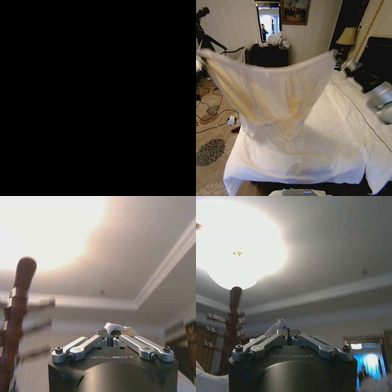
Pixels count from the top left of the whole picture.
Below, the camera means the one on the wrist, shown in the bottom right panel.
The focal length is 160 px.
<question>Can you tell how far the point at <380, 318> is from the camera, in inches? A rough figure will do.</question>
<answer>124 in</answer>
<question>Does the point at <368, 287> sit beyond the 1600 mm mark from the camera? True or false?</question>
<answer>true</answer>
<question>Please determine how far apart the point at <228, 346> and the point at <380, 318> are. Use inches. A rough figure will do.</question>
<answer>118 in</answer>
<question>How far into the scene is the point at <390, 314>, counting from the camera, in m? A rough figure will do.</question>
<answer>3.08 m</answer>
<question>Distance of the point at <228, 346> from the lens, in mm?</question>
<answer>927 mm</answer>
